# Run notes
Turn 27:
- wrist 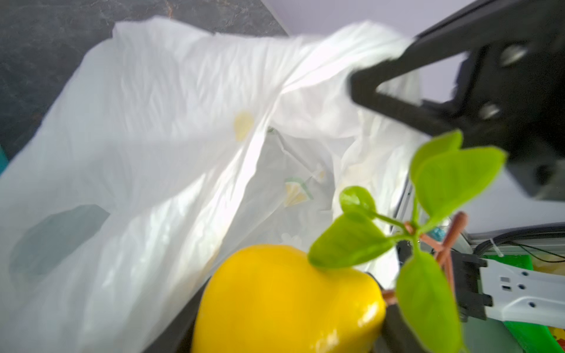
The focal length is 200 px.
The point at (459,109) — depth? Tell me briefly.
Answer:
10.3 cm.
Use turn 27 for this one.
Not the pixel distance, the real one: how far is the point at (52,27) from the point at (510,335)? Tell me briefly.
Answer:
About 109.9 cm.
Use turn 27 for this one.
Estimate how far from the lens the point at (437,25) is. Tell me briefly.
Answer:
The depth is 9.1 cm.
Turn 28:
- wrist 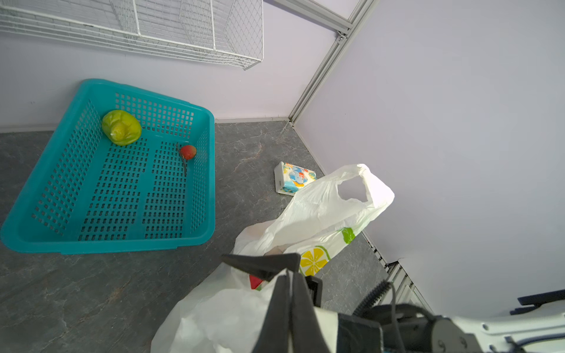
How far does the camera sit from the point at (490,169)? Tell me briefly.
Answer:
Its depth is about 53.7 cm.
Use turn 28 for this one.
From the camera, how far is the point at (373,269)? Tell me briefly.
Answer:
Somewhere near 67.9 cm.
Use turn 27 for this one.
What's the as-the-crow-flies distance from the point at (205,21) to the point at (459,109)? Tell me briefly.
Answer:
I'd say 43.8 cm.
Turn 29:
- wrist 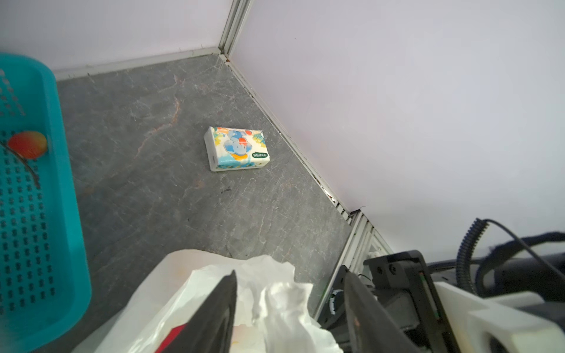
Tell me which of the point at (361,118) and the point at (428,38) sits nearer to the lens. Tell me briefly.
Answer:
The point at (428,38), I think.
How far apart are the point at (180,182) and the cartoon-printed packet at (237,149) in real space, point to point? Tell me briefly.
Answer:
Best guess: 14.0 cm.
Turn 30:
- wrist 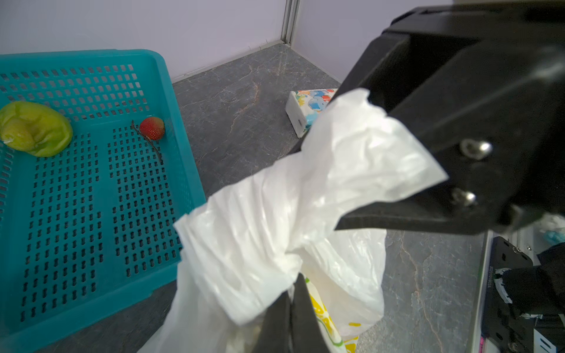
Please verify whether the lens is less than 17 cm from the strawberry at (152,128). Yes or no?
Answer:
No.
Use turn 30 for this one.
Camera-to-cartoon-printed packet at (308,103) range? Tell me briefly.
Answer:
41.6 cm from the camera.
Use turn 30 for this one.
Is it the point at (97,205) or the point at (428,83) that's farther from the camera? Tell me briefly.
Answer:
It's the point at (97,205).
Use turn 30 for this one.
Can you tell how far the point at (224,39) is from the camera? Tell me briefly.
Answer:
That's 53.0 cm.
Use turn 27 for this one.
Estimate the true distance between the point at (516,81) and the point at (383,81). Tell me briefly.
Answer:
Best guess: 5.0 cm.
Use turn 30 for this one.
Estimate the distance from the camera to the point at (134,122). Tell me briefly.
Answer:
The camera is 37.7 cm from the point at (134,122).
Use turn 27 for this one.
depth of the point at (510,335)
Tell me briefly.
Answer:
Its depth is about 52.5 cm.
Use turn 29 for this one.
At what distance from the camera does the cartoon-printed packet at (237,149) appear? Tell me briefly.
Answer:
Its depth is about 46.7 cm.
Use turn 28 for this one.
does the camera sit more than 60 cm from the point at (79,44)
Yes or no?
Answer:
No.
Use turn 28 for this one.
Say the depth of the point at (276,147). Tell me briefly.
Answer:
It's 77.1 cm away.
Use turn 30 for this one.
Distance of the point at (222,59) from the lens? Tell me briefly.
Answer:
55.2 cm.
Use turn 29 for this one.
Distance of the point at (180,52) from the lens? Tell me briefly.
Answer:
Looks like 56.9 cm.
